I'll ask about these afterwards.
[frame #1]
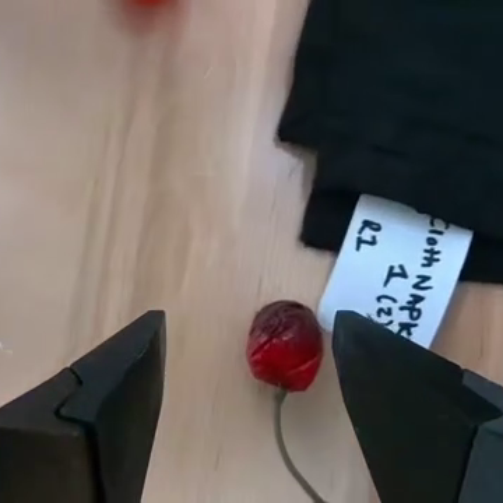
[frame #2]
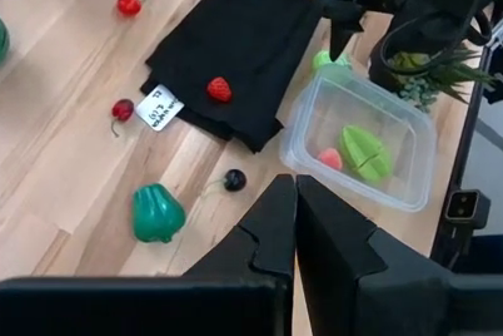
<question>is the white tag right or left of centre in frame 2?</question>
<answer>left</answer>
